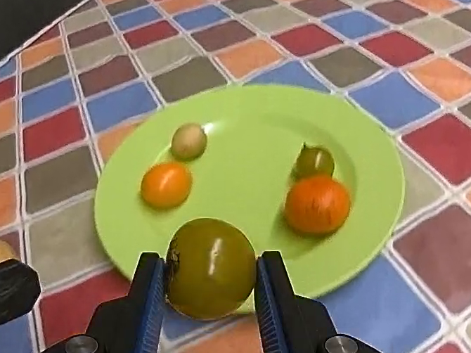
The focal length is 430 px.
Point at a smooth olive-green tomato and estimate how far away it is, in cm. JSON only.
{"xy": [211, 277], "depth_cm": 10.8}
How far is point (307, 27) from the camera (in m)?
0.510
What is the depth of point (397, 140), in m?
0.333
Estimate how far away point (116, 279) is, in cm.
27.4
